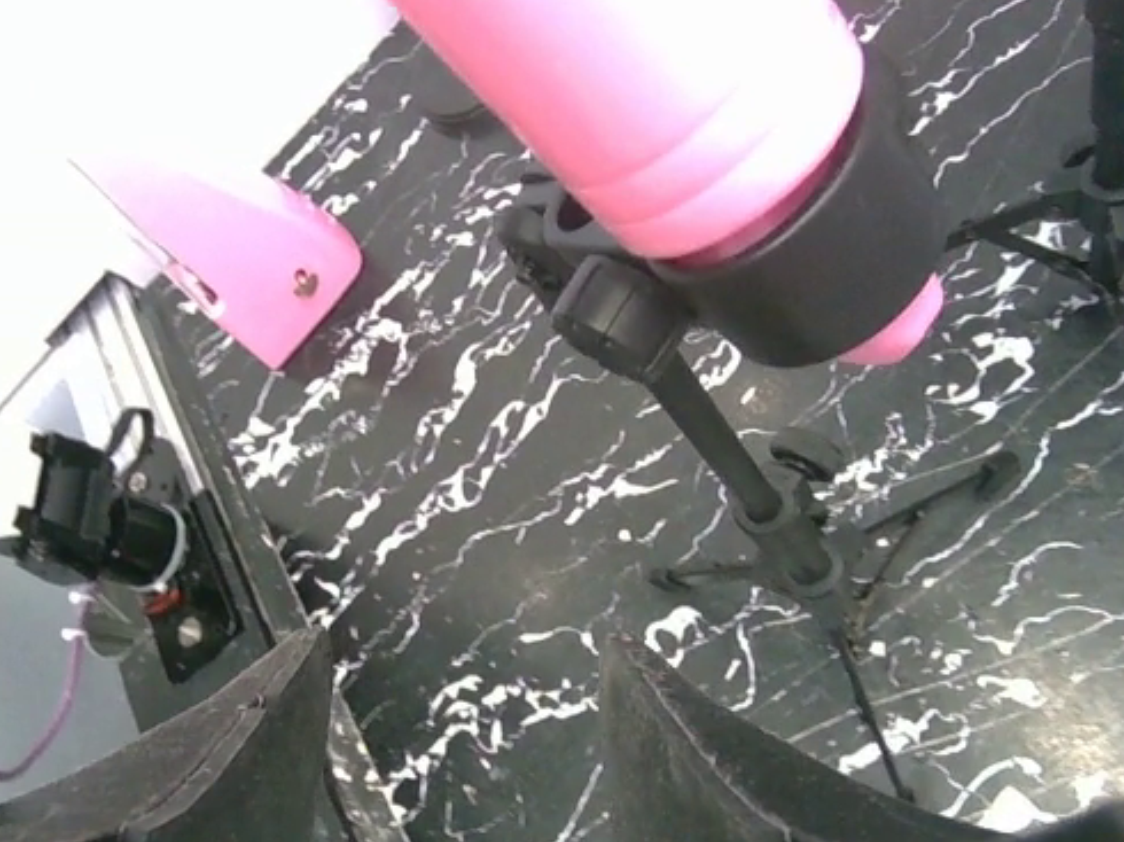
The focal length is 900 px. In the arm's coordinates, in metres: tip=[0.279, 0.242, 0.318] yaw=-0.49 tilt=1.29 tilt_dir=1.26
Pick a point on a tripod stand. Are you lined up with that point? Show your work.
Tripod stand: pixel (1109, 177)
Spot straight below the gripper: (838, 795)
Error right in the image ~ 0.138 m
Error up in the image ~ 0.195 m
Image right, in the arm's axes = (cos(yaw), sin(yaw)) = (cos(-0.49), sin(-0.49)) = (0.882, -0.471)
Image up, in the arm's axes = (-sin(yaw), cos(yaw)) = (0.471, 0.882)
Move = error right * image right + error up * image up = 0.138 * (0.882, -0.471) + 0.195 * (0.471, 0.882) = (0.214, 0.107) m
Target = tip + move = (0.279, 0.242) + (0.214, 0.107) = (0.493, 0.349) m
Length of the move = sqrt(0.214**2 + 0.107**2) = 0.239 m
Lined up (within 0.02 m)? 0.239 >= 0.02, so no
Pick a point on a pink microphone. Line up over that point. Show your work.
Pink microphone: pixel (707, 108)
Spot straight below the gripper: (838, 795)
Error right in the image ~ 0.050 m (measured parallel to the ground, though from here the point appears left of the landing spot)
Error up in the image ~ 0.089 m
Image right, in the arm's axes = (cos(yaw), sin(yaw)) = (cos(-0.49), sin(-0.49)) = (0.882, -0.471)
Image up, in the arm's axes = (-sin(yaw), cos(yaw)) = (0.471, 0.882)
Move = error right * image right + error up * image up = 0.050 * (0.882, -0.471) + 0.089 * (0.471, 0.882) = (0.086, 0.055) m
Target = tip + move = (0.279, 0.242) + (0.086, 0.055) = (0.365, 0.297) m
Length of the move = sqrt(0.086**2 + 0.055**2) = 0.102 m
Lined up already (within 0.02 m)? 0.102 >= 0.02, so no
